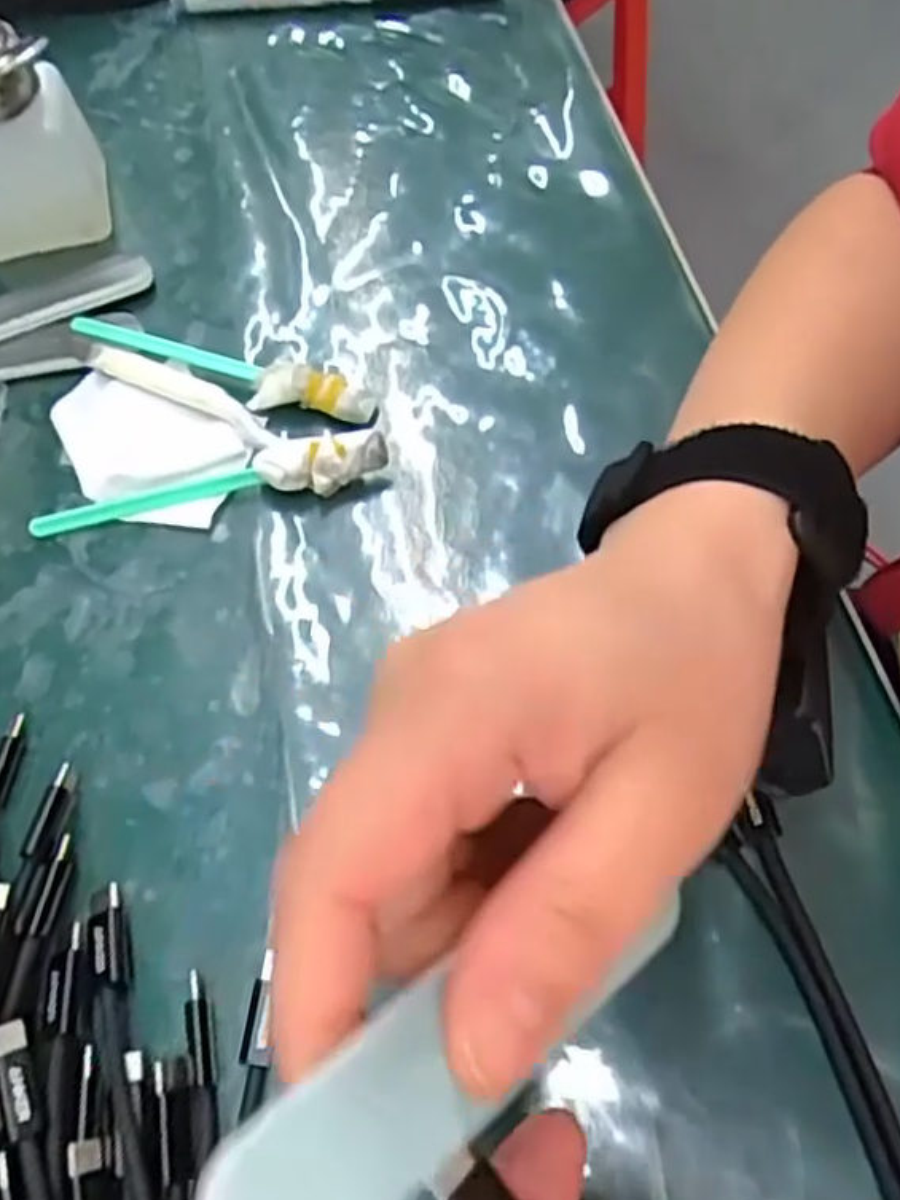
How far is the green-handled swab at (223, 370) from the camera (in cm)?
34.7
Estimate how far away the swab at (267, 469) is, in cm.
32.1
